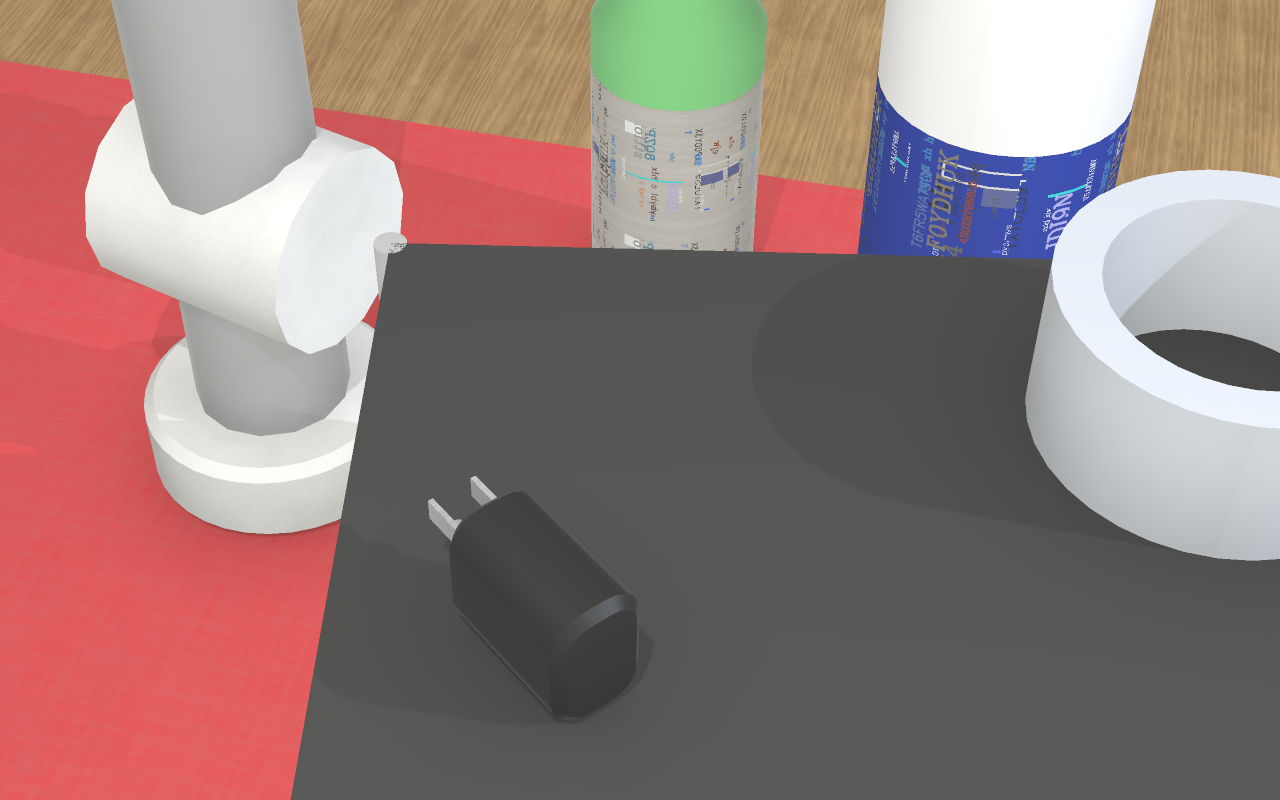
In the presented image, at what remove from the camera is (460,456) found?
1.785 ft

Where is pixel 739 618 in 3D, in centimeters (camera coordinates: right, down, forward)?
(2.5, 5.5, 50.4)

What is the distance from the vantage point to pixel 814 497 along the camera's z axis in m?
0.534

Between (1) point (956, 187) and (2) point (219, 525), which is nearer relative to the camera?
(1) point (956, 187)

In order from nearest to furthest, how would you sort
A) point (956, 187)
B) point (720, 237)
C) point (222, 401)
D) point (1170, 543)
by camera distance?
1. point (1170, 543)
2. point (956, 187)
3. point (222, 401)
4. point (720, 237)

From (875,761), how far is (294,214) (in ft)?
0.933

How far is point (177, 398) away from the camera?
0.749 m

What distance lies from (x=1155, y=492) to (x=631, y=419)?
0.141 metres

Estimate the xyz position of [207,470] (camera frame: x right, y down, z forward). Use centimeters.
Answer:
(-15.6, 2.5, 72.6)

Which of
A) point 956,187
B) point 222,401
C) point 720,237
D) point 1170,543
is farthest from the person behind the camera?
point 720,237

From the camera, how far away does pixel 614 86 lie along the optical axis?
2.470ft

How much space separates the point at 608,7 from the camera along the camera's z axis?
745mm

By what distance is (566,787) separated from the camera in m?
0.467

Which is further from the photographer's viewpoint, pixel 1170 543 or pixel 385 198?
pixel 385 198

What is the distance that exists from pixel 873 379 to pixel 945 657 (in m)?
0.100

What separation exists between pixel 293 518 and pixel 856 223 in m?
0.291

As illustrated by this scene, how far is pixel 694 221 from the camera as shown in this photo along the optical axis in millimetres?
786

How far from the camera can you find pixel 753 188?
2.629 ft

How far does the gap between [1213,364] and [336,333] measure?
0.299 meters

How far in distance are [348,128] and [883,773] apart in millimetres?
539

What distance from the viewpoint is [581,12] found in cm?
234.5

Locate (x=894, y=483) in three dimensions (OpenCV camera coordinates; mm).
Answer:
(68, 22, 538)
